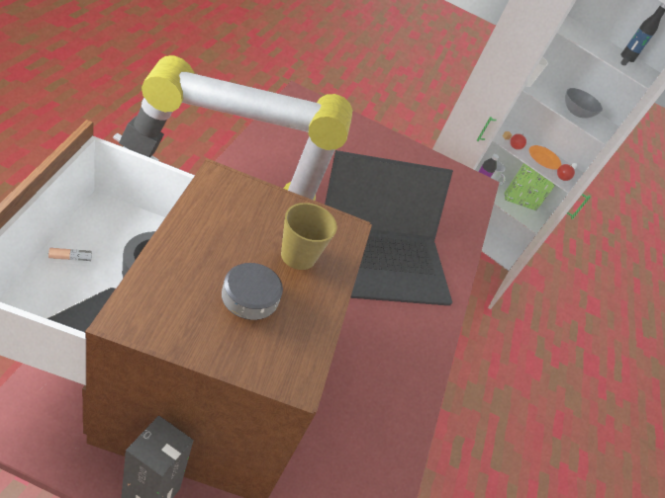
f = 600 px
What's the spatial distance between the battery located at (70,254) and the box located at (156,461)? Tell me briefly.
~15.7 inches
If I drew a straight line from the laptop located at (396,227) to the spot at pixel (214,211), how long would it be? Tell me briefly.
~26.7 inches
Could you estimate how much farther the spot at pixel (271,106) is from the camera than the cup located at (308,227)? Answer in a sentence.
The gap is 6.9 inches.
